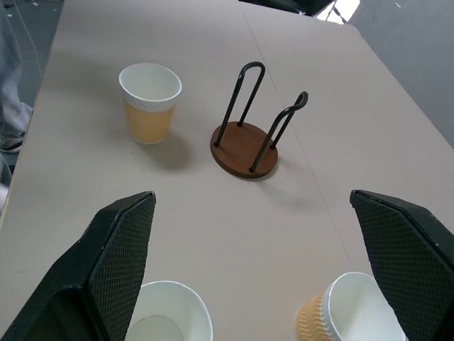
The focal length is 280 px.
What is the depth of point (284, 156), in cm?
43.3
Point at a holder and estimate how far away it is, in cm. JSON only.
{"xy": [237, 155], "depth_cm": 40.0}
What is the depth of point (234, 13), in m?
0.67
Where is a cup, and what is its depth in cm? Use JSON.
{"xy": [150, 87], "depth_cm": 36.5}
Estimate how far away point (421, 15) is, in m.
0.89
